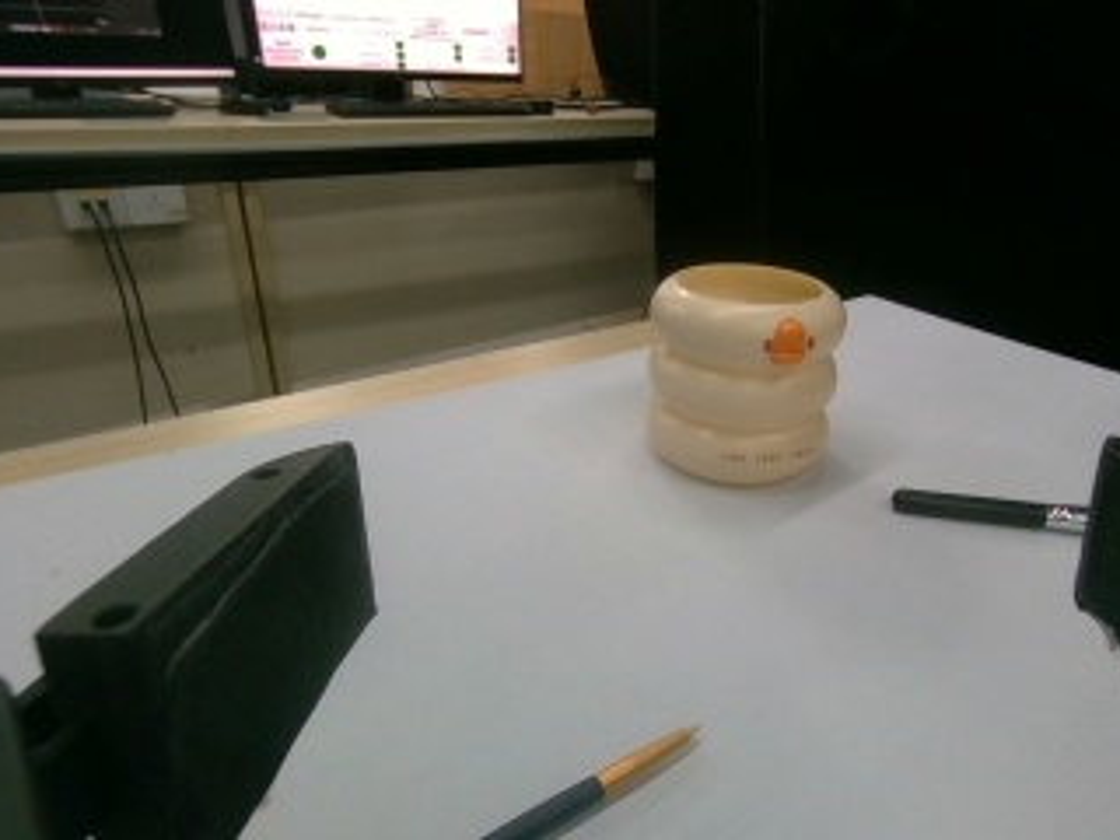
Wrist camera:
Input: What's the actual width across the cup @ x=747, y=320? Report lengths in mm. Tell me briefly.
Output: The cup @ x=747, y=320: about 95 millimetres.
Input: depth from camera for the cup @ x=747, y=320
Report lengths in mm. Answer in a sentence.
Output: The cup @ x=747, y=320 sits about 365 millimetres away.
